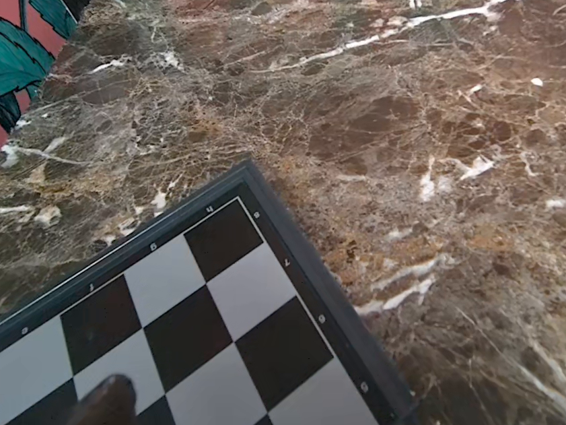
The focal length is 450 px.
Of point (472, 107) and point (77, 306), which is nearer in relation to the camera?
point (77, 306)

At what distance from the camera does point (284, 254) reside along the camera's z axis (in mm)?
195

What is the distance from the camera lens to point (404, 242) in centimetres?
22.2

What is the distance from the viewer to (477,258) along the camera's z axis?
208 mm

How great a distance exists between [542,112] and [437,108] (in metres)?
0.060

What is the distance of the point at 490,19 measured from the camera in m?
0.283

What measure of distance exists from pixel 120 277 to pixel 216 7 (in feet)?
0.799

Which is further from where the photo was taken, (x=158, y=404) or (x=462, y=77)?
(x=462, y=77)

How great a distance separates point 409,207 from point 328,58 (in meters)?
0.127

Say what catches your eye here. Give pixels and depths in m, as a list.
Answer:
- black-and-white chessboard (138,364): 0.189 m

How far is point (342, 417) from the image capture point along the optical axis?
0.159 meters

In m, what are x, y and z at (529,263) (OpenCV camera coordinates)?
(0.114, 0.022, 0.200)

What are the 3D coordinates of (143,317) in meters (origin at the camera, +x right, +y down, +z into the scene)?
(-0.053, 0.037, 0.198)

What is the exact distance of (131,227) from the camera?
0.895 feet

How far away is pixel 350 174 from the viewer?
251 mm

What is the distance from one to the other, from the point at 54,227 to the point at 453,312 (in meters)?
0.225

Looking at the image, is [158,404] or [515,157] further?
[515,157]

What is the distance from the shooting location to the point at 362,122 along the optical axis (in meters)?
0.268
